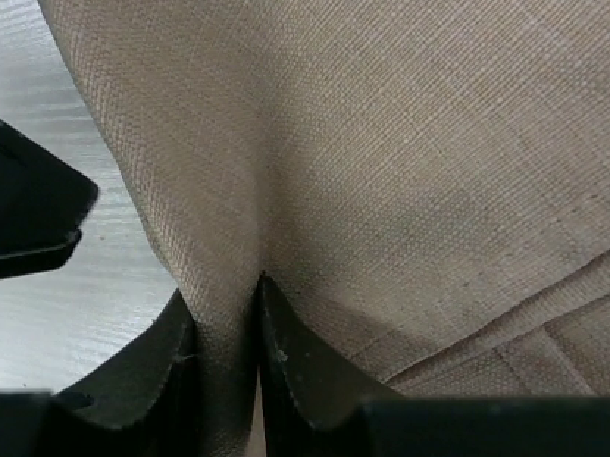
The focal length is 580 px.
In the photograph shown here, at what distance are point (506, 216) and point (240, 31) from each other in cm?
6.7

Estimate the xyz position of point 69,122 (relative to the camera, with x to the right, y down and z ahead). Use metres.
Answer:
(-0.074, -0.033, 0.174)

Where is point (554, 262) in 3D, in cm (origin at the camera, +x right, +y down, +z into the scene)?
(4.5, 0.6, 11.0)

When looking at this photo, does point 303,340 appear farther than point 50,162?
Yes

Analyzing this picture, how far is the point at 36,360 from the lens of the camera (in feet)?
0.722

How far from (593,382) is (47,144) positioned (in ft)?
0.541

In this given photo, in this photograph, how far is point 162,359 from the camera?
97 millimetres

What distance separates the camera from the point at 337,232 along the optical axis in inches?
5.12

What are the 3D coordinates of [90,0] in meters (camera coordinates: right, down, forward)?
(-0.043, -0.045, 0.109)

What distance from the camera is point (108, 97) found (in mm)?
113

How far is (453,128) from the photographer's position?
0.112 meters

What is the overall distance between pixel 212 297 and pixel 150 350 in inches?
0.86

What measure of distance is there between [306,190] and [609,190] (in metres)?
0.058

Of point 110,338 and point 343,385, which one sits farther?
point 110,338

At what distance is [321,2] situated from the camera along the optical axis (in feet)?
0.391

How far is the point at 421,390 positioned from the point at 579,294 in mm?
40

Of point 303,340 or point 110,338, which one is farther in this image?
point 110,338

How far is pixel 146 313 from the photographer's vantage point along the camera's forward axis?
0.586 ft

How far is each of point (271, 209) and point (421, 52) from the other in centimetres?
4.8

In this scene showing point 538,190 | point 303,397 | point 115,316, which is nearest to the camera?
point 303,397

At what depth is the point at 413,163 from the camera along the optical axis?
11.7 cm

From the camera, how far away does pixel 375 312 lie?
0.131 m

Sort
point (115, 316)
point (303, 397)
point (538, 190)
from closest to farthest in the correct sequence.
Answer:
point (303, 397)
point (538, 190)
point (115, 316)
